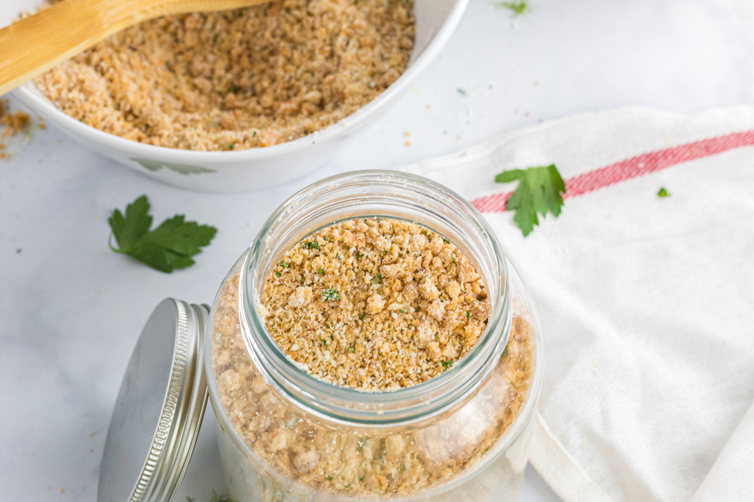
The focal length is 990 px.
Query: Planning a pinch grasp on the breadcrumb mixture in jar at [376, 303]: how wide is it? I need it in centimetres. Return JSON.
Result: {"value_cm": 7.2}
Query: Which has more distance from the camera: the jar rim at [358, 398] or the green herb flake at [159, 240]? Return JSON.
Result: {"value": "green herb flake"}
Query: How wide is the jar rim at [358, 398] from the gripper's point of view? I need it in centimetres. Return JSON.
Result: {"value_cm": 8.0}
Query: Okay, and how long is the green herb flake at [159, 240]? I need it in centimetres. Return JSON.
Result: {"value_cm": 4.5}
